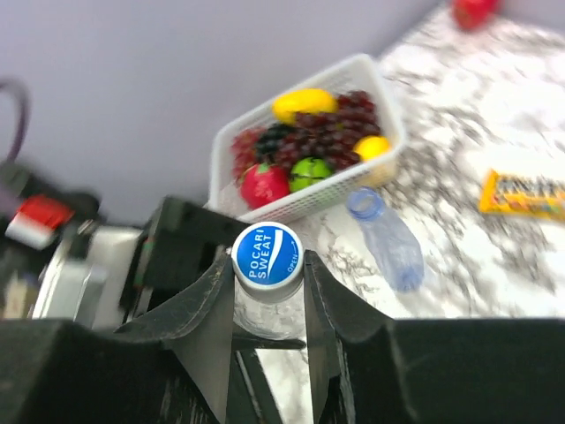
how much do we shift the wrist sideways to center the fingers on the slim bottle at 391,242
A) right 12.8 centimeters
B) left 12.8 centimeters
A) right 12.8 centimeters
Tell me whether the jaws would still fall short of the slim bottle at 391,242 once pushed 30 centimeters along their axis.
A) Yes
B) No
B) No
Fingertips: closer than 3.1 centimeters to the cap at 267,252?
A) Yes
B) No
A) Yes
